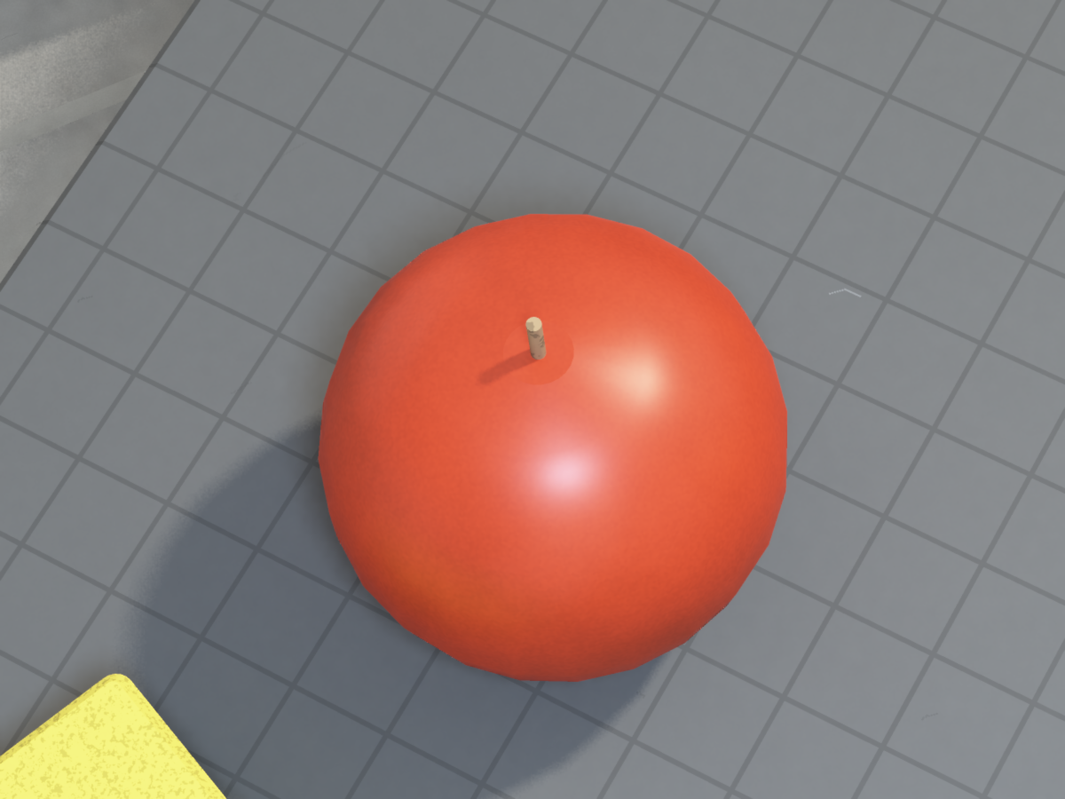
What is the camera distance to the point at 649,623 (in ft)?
1.799

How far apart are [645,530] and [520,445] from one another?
0.024m

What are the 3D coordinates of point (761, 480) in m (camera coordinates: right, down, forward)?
(0.037, 0.013, 0.551)

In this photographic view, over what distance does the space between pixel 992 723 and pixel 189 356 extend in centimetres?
16.1

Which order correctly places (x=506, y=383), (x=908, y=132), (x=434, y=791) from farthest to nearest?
(x=908, y=132), (x=434, y=791), (x=506, y=383)

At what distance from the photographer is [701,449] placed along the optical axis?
54.0cm

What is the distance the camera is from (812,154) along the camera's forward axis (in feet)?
2.074

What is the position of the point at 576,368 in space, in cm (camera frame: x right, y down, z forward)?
(0.7, -0.5, 53.6)

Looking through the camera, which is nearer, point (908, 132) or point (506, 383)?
point (506, 383)

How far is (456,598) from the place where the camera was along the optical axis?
54.4 cm

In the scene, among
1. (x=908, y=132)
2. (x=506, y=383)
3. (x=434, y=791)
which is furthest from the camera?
(x=908, y=132)

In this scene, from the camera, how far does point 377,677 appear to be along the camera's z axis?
594 mm

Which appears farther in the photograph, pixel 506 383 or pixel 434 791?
pixel 434 791

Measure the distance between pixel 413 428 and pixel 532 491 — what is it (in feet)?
0.074

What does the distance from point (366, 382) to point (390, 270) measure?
0.268 ft

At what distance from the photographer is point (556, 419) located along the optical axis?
534 mm

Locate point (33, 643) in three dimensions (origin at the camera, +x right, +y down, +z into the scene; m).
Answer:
(-0.089, 0.043, 0.602)

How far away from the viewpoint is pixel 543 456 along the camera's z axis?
1.748 ft

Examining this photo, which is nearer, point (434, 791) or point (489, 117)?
point (434, 791)

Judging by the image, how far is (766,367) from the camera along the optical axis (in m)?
0.558

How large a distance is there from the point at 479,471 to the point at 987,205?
0.137 m

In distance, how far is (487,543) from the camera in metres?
0.537

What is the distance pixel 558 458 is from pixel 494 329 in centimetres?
2.4
